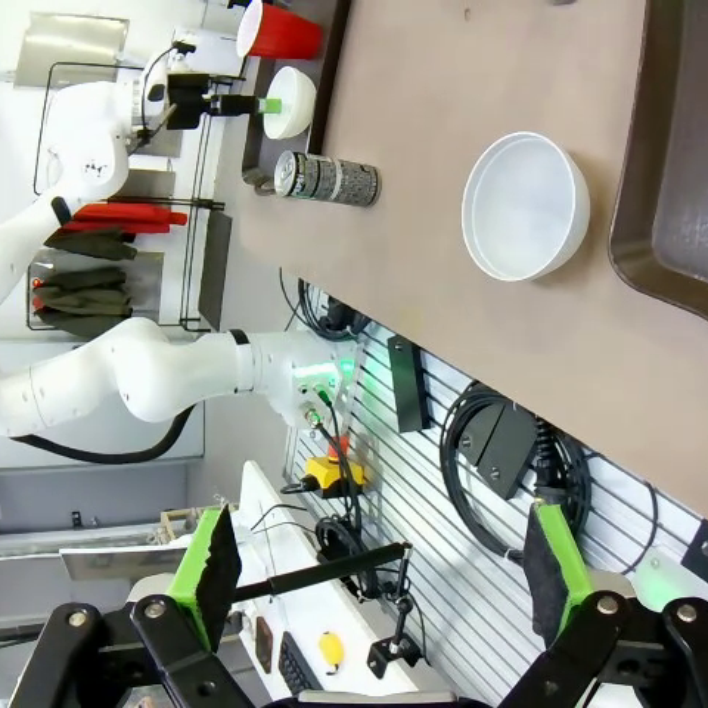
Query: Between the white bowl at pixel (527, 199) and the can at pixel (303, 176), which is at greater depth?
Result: the can
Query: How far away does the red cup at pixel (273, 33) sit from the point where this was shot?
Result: 65.4 centimeters
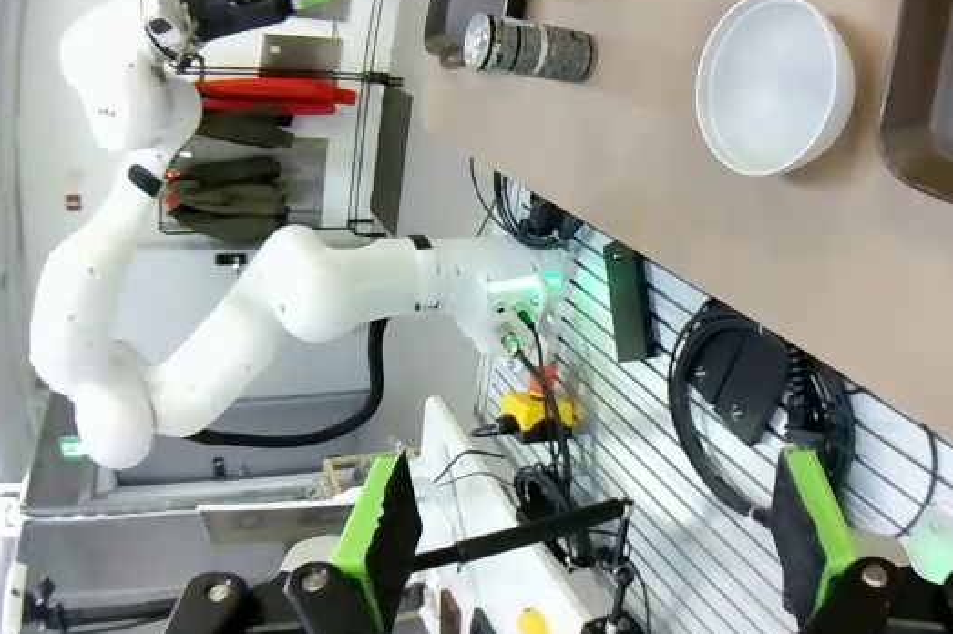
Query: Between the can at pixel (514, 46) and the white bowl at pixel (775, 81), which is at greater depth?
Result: the can
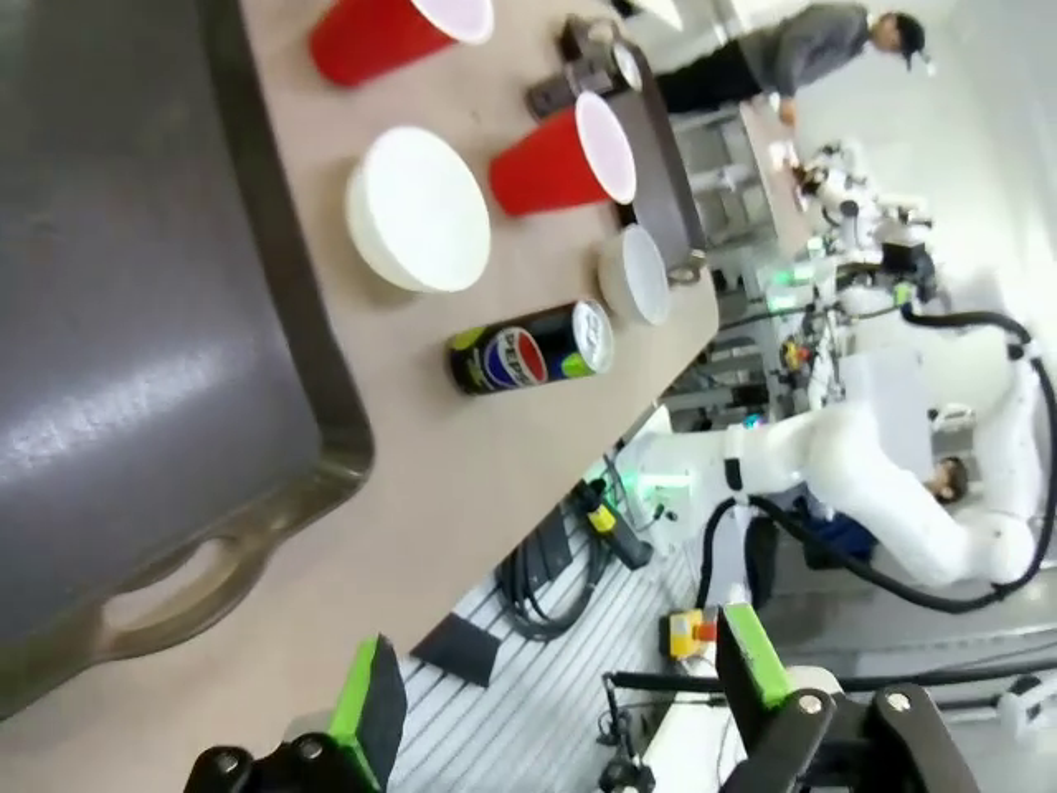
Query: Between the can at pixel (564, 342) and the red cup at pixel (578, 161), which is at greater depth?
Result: the red cup
